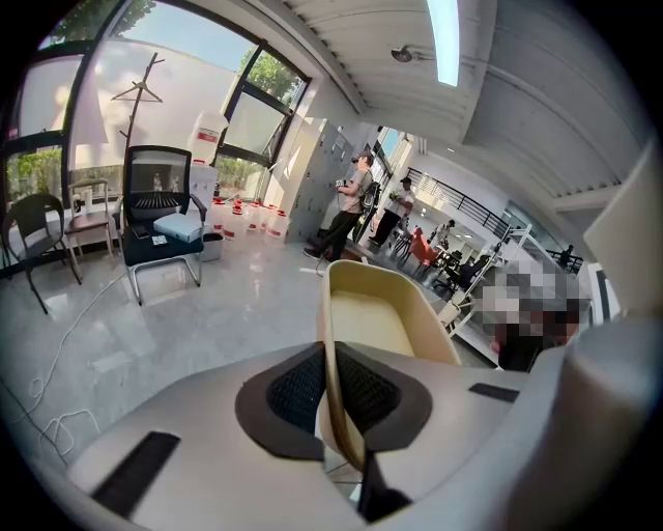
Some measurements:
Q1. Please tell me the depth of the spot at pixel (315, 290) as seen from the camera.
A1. 166.1 centimeters.

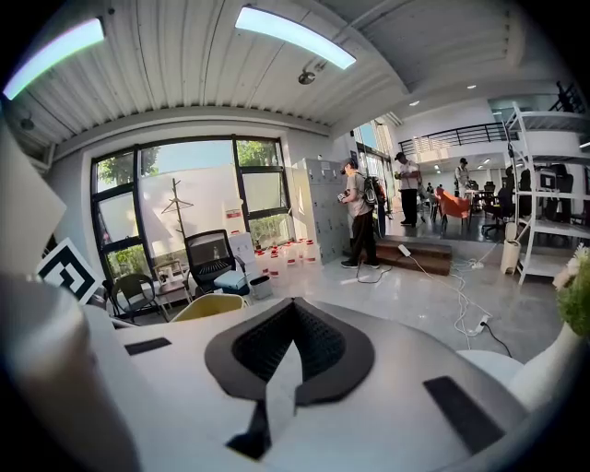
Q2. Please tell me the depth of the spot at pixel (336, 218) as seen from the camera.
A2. 244.7 centimeters.

